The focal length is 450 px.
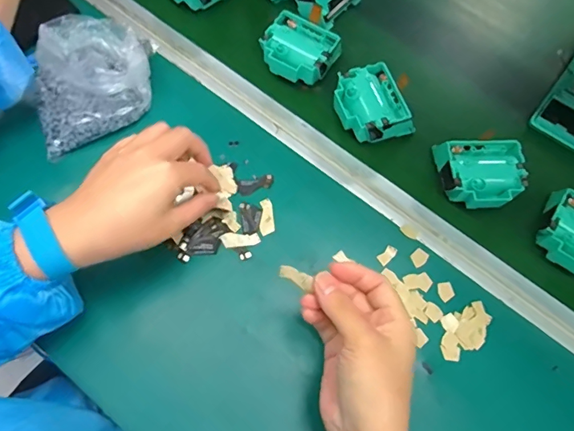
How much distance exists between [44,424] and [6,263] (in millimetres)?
116

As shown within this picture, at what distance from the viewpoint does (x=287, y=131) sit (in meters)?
0.49

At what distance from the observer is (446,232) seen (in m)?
0.45

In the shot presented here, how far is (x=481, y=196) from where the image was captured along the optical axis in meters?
0.44

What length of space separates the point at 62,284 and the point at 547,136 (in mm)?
511

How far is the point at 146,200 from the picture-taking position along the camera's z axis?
1.148ft

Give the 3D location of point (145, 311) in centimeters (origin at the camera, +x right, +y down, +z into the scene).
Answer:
(-13.1, 8.9, 41.6)

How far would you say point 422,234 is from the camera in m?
0.45

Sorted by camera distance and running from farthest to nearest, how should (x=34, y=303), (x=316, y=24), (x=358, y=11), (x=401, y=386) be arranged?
(x=358, y=11)
(x=316, y=24)
(x=34, y=303)
(x=401, y=386)

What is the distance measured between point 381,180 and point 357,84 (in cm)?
10.6

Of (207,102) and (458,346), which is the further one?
(207,102)

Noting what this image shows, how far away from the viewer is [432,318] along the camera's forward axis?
0.42m

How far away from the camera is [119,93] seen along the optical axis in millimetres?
464

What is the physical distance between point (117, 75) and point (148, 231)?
18.1 cm

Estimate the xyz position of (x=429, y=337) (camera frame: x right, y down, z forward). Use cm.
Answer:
(13.0, 11.2, 41.2)

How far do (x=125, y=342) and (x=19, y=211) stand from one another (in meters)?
0.15

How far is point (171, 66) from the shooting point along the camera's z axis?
1.687 ft

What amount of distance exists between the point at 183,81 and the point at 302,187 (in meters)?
0.19

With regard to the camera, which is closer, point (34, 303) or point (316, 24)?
point (34, 303)

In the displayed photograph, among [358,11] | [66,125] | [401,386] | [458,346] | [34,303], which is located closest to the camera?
[401,386]

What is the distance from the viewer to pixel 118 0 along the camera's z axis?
55.6 cm

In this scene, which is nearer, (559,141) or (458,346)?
(458,346)

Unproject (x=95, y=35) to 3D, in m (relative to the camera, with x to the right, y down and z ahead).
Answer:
(-0.208, -0.195, 0.488)
